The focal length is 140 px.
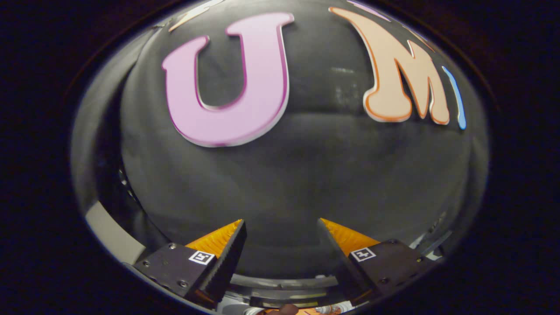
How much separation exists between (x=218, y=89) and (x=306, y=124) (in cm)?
16.5

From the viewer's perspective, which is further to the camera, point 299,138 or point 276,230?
point 276,230

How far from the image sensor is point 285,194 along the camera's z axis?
269mm

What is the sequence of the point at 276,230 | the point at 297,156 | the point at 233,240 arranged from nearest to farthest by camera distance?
the point at 233,240
the point at 297,156
the point at 276,230

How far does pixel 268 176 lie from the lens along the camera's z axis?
0.259 metres

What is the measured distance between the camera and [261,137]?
0.228 m

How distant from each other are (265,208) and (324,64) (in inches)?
12.66

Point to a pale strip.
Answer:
[111,234]

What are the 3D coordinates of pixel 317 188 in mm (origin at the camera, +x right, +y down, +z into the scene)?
(62, 54, 256)

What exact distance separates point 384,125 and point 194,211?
492 mm

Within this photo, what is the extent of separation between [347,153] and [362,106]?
3.66 inches

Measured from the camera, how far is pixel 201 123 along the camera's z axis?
23.0 cm

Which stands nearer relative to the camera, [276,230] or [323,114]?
[323,114]

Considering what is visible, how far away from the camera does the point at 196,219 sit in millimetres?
328

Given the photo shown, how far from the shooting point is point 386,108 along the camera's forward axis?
0.167 metres

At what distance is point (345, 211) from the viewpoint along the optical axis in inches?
10.68

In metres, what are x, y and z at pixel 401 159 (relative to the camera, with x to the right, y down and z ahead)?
(0.233, -0.008, 0.213)

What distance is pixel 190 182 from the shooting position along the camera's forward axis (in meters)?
0.287
